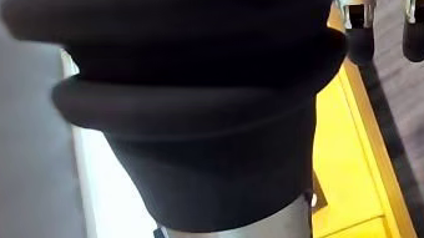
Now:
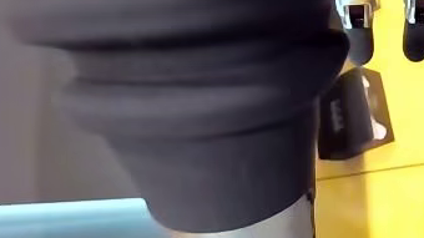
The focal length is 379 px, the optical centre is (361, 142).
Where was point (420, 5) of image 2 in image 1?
on the gripper
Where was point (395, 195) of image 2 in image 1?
out of view
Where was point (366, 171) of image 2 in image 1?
out of view
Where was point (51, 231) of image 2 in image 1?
out of view
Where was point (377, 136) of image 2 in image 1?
hidden
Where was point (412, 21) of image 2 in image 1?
on the gripper
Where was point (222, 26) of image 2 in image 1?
on the gripper
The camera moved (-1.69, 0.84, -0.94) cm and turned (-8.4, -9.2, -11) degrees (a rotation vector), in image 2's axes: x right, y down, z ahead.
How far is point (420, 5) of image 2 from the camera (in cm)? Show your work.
In image 1: it moves with the camera, so can't triangulate
Depth by eye ≈ 17.0 cm
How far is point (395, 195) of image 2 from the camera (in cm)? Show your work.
In image 1: out of view, so can't triangulate
Depth by eye ≈ 50.9 cm
